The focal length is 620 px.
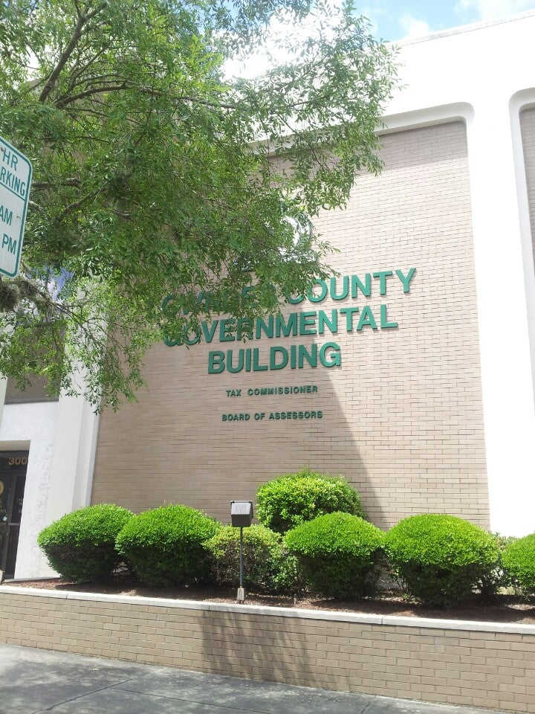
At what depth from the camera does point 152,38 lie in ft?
22.3

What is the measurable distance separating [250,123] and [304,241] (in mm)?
1716

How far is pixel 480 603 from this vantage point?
7.46m

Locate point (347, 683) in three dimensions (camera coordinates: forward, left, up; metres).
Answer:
(6.57, -0.84, -3.43)

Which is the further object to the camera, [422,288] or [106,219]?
[422,288]

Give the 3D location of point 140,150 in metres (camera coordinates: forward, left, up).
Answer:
(6.80, 1.39, 2.25)

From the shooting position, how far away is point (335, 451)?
34.5 feet

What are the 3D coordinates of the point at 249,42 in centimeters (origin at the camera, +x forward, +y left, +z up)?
(831, 24, 418)

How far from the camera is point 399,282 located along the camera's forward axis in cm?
1082

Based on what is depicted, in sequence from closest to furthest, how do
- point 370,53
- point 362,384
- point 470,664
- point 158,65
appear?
point 470,664 < point 158,65 < point 370,53 < point 362,384

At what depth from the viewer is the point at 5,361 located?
33.6 ft

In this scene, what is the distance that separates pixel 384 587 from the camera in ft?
30.1

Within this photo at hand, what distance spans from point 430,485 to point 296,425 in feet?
8.21

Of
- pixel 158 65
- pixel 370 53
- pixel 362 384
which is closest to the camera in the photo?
pixel 158 65

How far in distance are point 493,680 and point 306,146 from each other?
6.79 m

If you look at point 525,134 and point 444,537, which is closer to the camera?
point 444,537

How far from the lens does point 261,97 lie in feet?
25.5

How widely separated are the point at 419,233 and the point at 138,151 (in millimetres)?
5781

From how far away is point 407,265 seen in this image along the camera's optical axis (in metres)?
10.8

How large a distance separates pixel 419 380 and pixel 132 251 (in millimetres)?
5469

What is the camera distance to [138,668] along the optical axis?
7320 mm

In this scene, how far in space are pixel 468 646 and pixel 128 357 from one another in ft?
24.4
